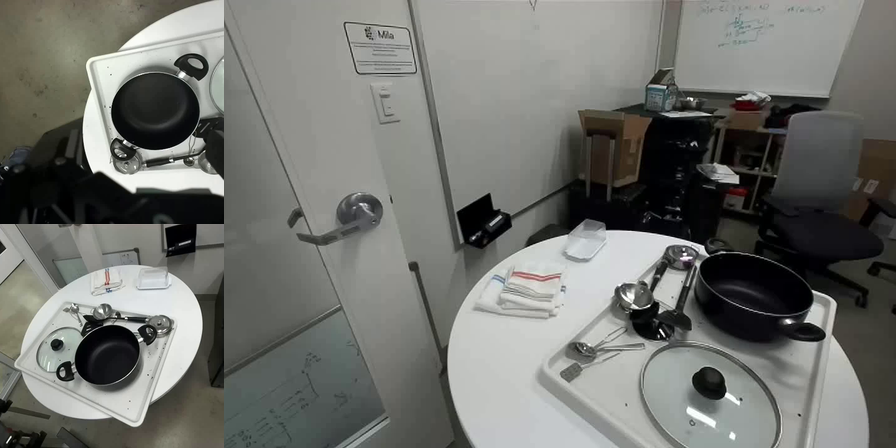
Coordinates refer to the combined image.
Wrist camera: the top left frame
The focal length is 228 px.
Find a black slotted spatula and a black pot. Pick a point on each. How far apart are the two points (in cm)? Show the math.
Black slotted spatula: pixel (216, 123), depth ≈ 69.7 cm
Black pot: pixel (154, 112), depth ≈ 75.9 cm
Offset in the image plane ≈ 17.9 cm
Depth offset = 75.9 - 69.7 = 6.2 cm
Straight-line distance = √(offset in the image plane² + depth offset²) = √(17.9² + 6.2²) = 18.9 cm
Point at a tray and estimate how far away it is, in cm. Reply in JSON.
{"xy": [99, 84], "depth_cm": 76.7}
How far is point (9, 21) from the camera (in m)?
1.573
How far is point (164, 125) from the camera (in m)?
0.770
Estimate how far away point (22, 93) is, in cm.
179.7
